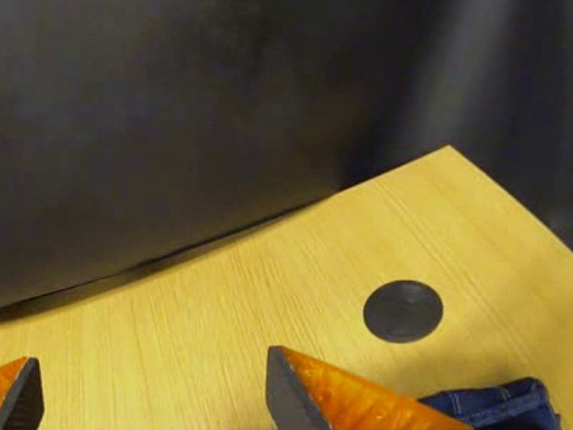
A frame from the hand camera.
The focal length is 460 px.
Operator: I need to know: is the spot at pixel [173, 269] nearer the camera than the table seen at [204, 330] is? (yes/no)
Robot: No.
Operator: The spot at pixel [427, 216] is how far from the camera? Tell me briefly.
Robot: Roughly 40.4 centimeters.
Operator: closer one? the spot at pixel [123, 37] / the spot at pixel [61, 299]
Tell me briefly.
Robot: It's the spot at pixel [123, 37].
Operator: Camera distance of the spot at pixel [224, 322]? Tell me briefly.
Robot: Its depth is about 35.7 centimeters.
Operator: What's the z-distance of the spot at pixel [425, 196] from the camera? Tell me briefly.
Robot: 42.4 centimeters or so.
Operator: Depth of the spot at pixel [359, 90] from the viewer? Tell me briefly.
Robot: I'd say 38.5 centimeters.
Operator: Determine the distance from the spot at pixel [224, 322] to the table seen at [204, 330]. Tell me briefly.
Robot: ~1.8 centimeters
Operator: What is the true 3D distance from the spot at pixel [123, 37] to the spot at pixel [427, 216]? Tell me briefly.
Robot: I'd say 30.6 centimeters.
